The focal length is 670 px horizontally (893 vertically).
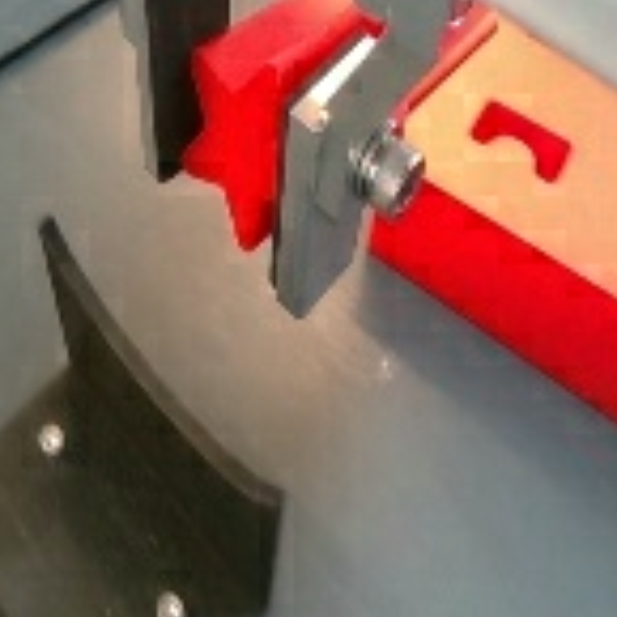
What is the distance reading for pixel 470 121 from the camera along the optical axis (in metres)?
0.325

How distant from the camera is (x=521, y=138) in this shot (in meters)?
0.334

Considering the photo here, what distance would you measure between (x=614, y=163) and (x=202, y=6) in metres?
0.238

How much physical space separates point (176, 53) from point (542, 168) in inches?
9.32

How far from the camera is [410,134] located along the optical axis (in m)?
0.317

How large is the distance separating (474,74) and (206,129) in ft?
0.727

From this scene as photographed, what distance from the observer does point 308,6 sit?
0.158 meters

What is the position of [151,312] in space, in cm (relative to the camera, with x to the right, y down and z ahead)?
(-7.6, 0.2, 31.5)

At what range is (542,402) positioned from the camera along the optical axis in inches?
12.47

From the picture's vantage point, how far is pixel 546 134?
1.075 ft

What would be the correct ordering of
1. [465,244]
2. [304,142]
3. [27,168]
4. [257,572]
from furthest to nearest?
[27,168], [465,244], [257,572], [304,142]

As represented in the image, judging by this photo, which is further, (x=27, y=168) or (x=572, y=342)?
(x=27, y=168)

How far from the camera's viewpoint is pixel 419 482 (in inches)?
11.42

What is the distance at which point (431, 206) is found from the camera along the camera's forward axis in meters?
0.311

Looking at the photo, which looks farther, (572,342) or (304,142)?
(572,342)

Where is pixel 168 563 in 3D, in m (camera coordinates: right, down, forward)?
(-0.054, 0.075, 0.251)

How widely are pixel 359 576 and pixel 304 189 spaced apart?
17.4 centimetres

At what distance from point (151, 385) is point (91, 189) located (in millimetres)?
148

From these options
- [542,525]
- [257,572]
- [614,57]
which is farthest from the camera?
[542,525]

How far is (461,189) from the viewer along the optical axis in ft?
0.994

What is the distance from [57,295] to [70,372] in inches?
1.55

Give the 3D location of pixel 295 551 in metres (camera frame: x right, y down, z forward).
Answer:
(-0.005, 0.074, 0.269)
